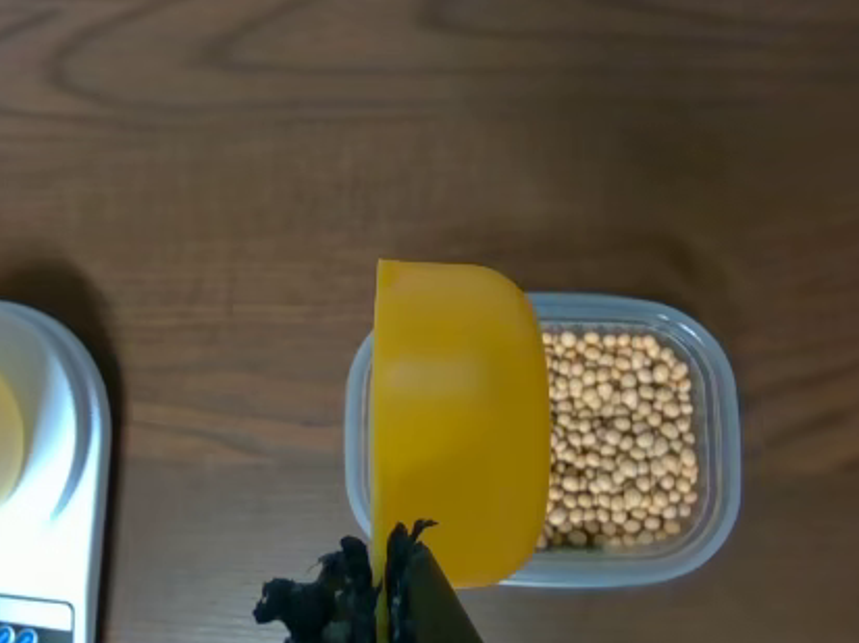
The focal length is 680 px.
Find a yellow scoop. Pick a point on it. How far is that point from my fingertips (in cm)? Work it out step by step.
Where the fingertips would meet: pixel (358, 606), depth ≈ 9.5 cm
Yellow scoop: pixel (460, 402), depth ≈ 11.0 cm
Forward = object depth - fingertip depth = 11.0 - 9.5 = 1.5 cm
Right of the fingertips ≈ 1.7 cm
Down from the fingertips ≈ -2.8 cm
Distance = √(forward² + right² + down²) = √(1.5² + 1.7² + (-2.8)²) = 3.6 cm
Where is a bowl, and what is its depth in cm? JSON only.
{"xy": [558, 569], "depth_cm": 27.9}
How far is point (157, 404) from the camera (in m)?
0.389
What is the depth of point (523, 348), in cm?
11.6
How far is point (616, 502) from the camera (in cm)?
29.2
